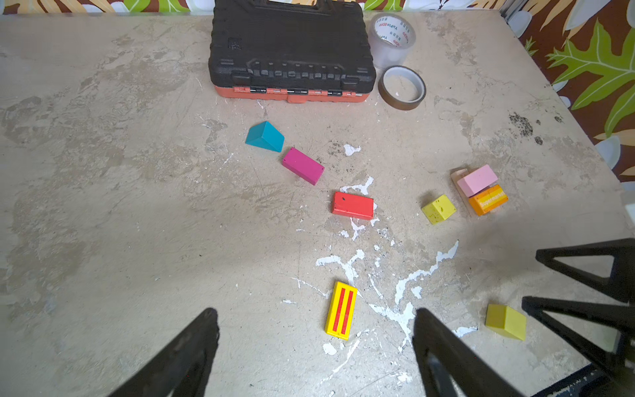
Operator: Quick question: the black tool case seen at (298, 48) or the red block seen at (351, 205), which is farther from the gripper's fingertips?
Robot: the black tool case
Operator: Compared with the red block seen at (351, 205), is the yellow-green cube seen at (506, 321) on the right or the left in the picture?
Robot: right
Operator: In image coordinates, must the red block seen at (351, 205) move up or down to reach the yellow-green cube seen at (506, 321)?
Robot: down
